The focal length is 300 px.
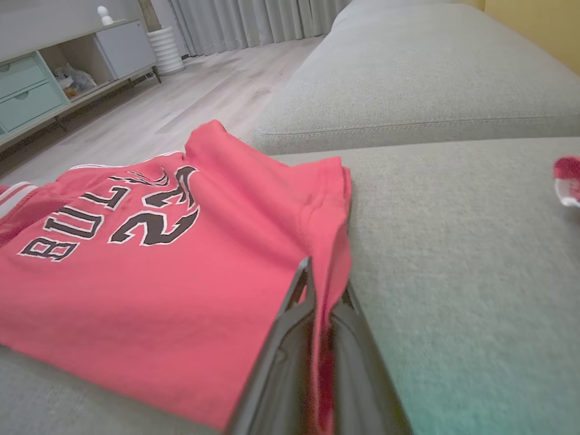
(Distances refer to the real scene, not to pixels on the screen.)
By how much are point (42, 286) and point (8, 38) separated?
8.811ft

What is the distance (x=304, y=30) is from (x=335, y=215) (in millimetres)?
3613

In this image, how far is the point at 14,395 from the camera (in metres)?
0.153

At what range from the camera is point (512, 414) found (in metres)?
0.094

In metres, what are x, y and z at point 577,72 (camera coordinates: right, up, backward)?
(0.501, 0.257, -0.476)

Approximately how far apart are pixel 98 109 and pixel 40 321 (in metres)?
2.843

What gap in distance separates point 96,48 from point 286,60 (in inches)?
53.55

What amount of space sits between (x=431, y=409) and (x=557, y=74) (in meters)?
0.557

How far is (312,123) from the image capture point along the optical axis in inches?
18.63

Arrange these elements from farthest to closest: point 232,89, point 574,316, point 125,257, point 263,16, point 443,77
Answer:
point 263,16 > point 232,89 > point 443,77 > point 125,257 > point 574,316

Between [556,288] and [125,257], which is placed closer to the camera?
[556,288]

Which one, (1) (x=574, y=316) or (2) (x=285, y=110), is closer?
(1) (x=574, y=316)

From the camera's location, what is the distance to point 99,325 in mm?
154

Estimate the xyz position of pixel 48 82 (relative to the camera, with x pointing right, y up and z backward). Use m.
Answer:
(-1.438, 0.802, -1.910)

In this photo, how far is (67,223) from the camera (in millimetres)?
241

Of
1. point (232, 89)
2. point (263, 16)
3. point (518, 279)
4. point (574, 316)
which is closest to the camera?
point (574, 316)

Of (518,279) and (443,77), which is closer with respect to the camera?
(518,279)

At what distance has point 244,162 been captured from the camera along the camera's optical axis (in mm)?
221

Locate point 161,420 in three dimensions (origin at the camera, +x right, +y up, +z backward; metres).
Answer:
(-0.055, -0.087, -0.124)

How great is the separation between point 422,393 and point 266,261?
9.7cm

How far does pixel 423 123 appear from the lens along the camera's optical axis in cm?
41.4

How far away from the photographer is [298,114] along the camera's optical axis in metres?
0.494

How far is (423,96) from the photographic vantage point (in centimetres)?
43.4
